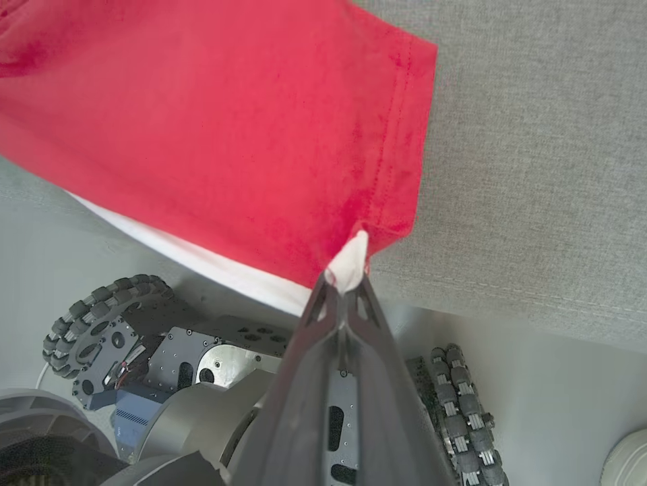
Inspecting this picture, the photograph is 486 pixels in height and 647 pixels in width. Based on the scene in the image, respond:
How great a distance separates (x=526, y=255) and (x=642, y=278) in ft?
0.196

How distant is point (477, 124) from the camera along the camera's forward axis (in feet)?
0.548

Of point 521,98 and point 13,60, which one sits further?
point 13,60

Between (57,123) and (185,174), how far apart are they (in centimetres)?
9.0

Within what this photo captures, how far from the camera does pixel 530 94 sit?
0.158 m

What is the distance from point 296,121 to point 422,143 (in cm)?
6.7

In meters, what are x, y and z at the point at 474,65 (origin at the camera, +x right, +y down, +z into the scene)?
(0.075, -0.089, 0.165)

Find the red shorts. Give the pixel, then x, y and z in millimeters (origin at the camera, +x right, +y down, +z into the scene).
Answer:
[203,127], at (-66, -64, 195)

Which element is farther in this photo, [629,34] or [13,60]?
[13,60]

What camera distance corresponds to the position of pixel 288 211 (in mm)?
189

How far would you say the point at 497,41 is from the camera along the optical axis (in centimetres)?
16.1

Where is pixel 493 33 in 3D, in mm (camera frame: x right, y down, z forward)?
(83, -103, 161)

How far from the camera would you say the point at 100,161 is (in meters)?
0.212

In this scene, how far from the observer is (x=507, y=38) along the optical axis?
159 mm

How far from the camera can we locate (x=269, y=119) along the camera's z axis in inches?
7.36

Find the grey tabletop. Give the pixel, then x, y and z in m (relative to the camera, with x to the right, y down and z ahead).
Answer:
[594, 169], at (0.134, -0.037, 0.153)

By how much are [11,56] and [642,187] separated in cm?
36.5

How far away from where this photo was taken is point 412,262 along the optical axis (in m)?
0.184
